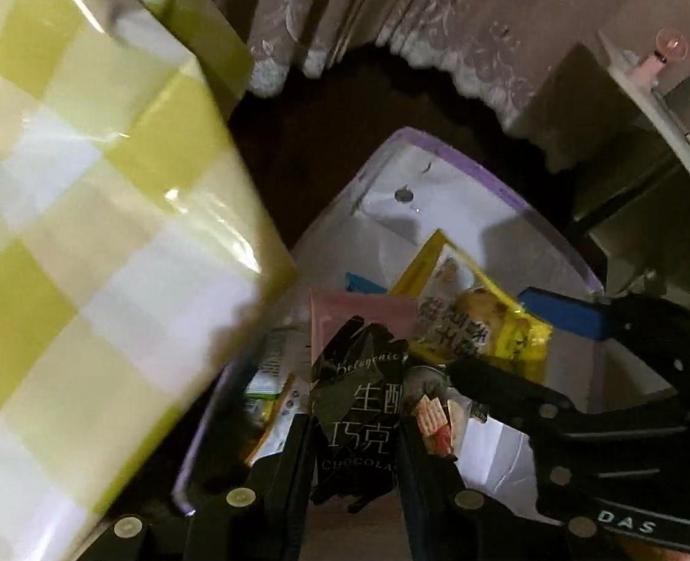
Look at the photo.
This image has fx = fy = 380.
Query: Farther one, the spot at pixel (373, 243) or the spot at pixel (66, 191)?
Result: the spot at pixel (373, 243)
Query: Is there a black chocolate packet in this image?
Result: yep
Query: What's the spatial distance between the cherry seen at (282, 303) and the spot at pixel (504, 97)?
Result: not in the image
